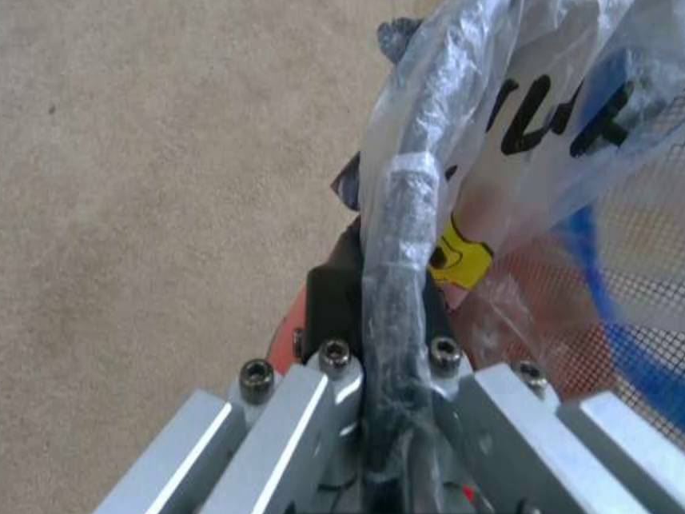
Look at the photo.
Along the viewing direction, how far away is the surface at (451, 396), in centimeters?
~9.3 cm
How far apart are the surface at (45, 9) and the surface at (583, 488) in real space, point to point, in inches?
~25.5 in
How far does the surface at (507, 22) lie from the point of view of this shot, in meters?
~0.119 m
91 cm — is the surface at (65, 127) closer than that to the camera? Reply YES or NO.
YES
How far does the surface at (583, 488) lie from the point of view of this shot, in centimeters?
~6.4 cm
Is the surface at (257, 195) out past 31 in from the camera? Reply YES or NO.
NO
